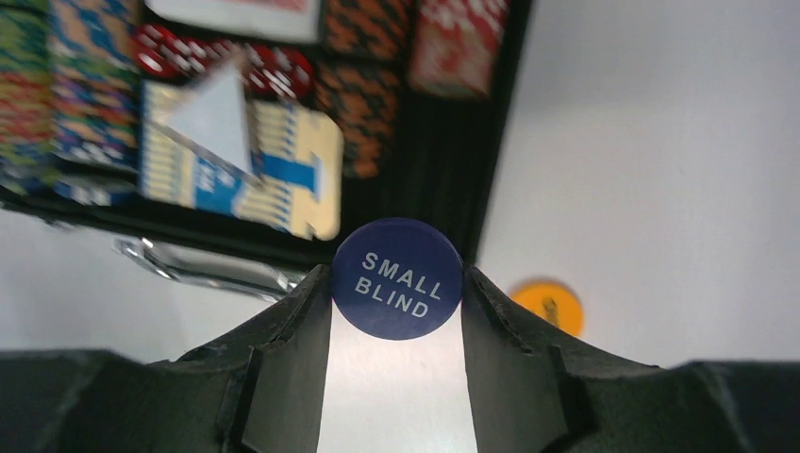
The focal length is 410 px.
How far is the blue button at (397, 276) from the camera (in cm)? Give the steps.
Physical size ≈ 4.2 cm
Edges: (397, 218), (397, 339)
Apparent size = 339 - 218 = 121 px
Distance from the camera = focal length × physical size / apparent size = 410 × 4.2 / 121 = 14.2 cm
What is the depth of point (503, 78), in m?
0.19
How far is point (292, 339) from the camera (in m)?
0.08
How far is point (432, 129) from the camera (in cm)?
22.2
